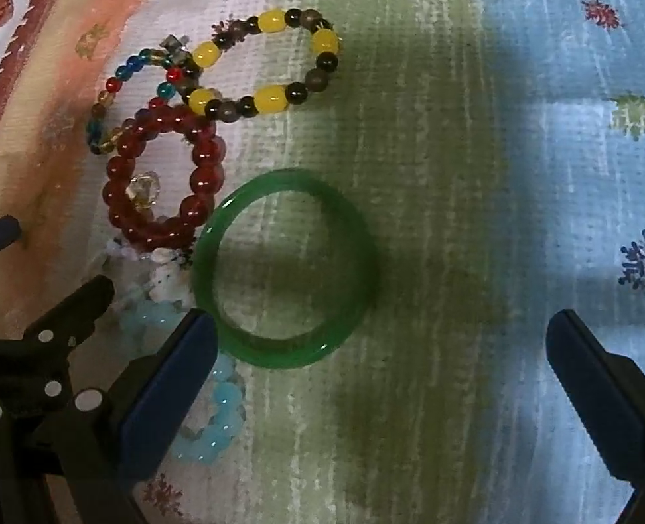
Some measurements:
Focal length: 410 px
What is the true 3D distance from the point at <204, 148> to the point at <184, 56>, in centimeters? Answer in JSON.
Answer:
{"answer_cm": 6.8}
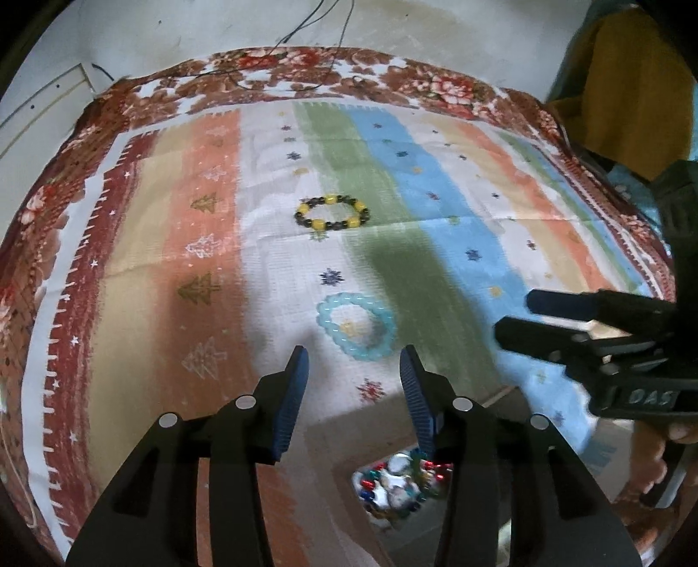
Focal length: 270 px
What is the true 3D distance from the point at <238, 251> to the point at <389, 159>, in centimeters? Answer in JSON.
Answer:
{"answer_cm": 29.5}
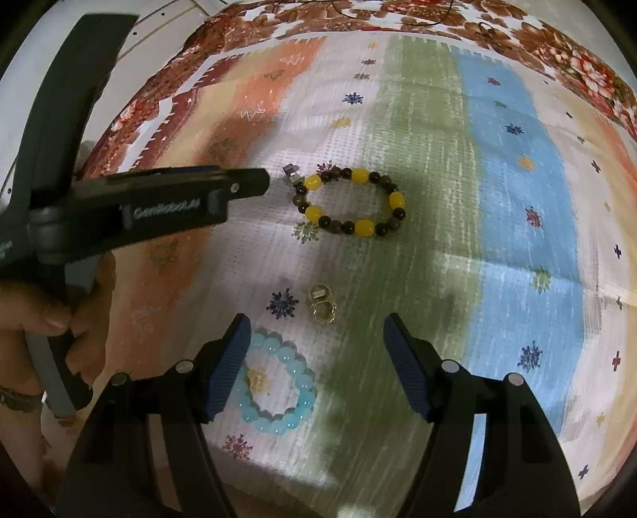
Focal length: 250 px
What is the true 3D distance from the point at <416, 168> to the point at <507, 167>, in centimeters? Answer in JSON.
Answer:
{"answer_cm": 9.6}
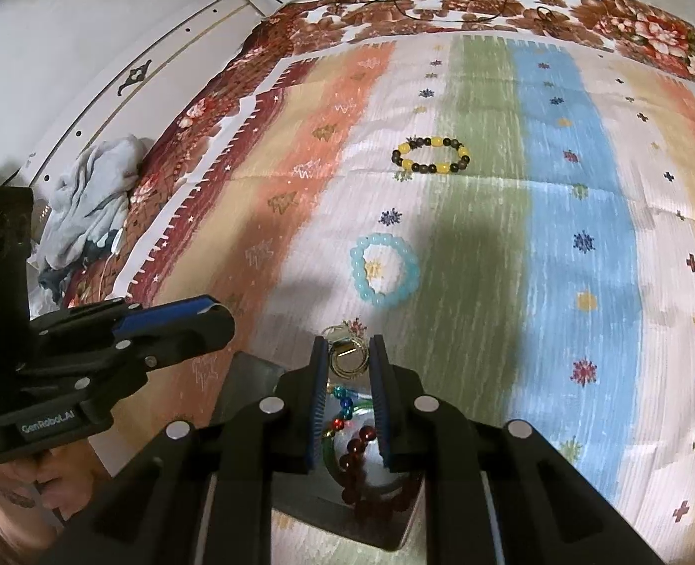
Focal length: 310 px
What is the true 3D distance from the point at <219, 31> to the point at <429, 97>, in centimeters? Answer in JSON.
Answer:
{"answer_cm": 89.7}
